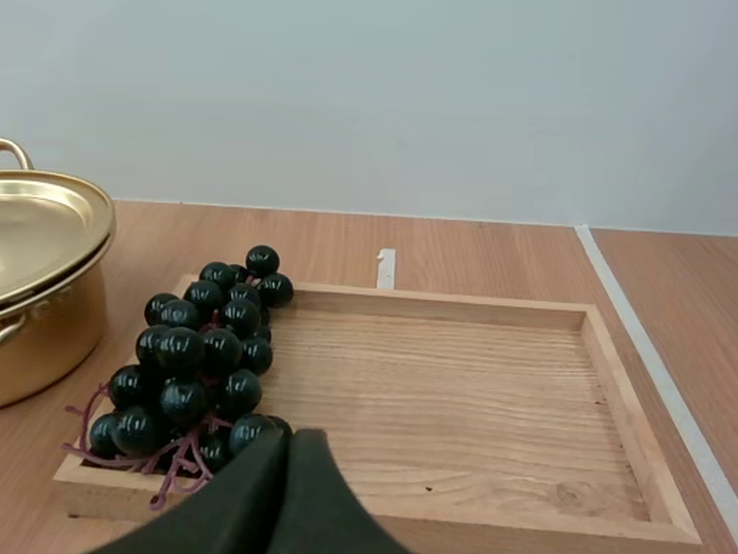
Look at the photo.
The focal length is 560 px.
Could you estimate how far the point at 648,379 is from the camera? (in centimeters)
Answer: The camera is 32.3 centimeters from the point at 648,379.
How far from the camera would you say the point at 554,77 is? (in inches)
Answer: Maybe 16.4 inches.
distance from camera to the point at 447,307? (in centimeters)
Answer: 34.3 centimeters from the camera.
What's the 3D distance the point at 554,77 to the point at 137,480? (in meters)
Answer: Around 0.381 meters.
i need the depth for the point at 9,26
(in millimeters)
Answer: I'd estimate 420 millimeters.
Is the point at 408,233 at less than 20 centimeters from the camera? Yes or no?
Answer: No
